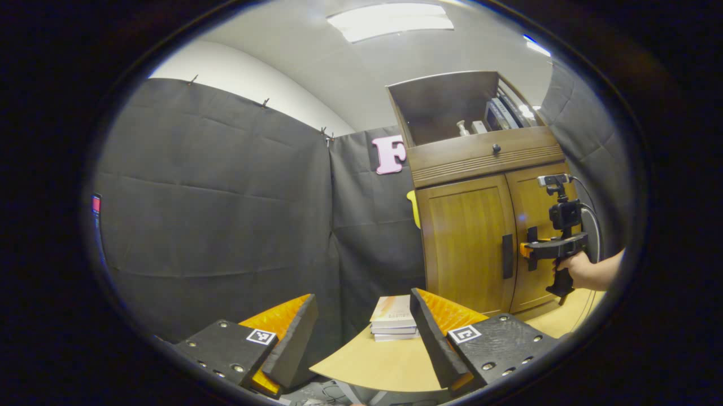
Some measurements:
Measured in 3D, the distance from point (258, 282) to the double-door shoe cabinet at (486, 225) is ninety-three centimetres.
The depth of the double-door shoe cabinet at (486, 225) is forty-six centimetres.
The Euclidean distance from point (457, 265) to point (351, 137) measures one hundred thirty-eight centimetres.
